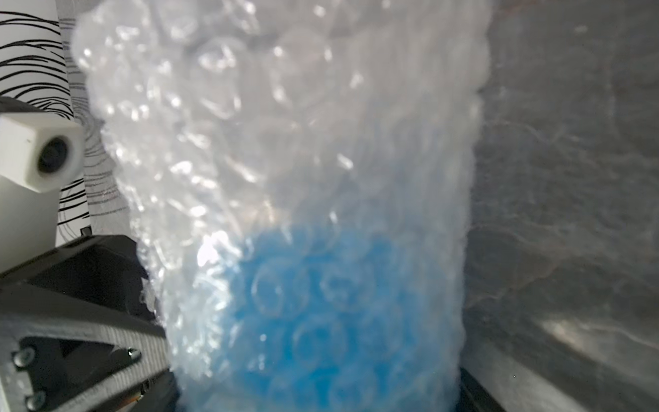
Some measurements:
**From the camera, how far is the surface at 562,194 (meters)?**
0.088

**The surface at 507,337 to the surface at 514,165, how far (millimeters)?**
49

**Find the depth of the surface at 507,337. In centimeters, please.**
10.5

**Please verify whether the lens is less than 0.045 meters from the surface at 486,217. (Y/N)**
N

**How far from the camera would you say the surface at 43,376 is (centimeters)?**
15.0

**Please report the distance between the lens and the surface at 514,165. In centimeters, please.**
9.3

